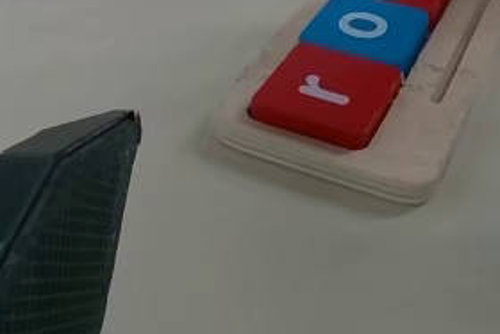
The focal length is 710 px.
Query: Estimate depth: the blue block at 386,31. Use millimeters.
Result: 213
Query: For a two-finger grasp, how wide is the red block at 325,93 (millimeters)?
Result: 33
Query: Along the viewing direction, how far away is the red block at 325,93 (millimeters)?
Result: 189
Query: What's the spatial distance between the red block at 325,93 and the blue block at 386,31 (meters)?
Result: 0.04
